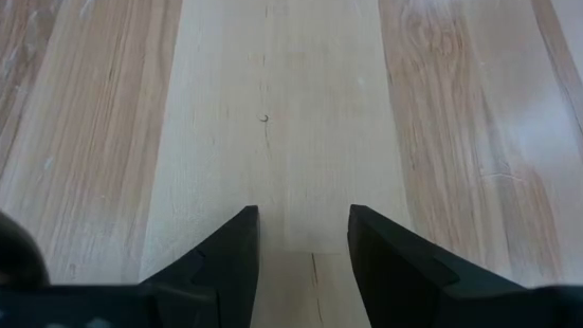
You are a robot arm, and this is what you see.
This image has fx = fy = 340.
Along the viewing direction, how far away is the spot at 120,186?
Somewhere near 11.4 cm.
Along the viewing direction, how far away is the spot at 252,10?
Somewhere near 15.0 cm.
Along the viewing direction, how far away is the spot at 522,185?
Somewhere near 14.7 cm.
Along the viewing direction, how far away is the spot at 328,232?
Somewhere near 12.5 cm.
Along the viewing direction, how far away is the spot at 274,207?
Somewhere near 12.4 cm.
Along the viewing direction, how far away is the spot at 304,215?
Somewhere near 12.6 cm.
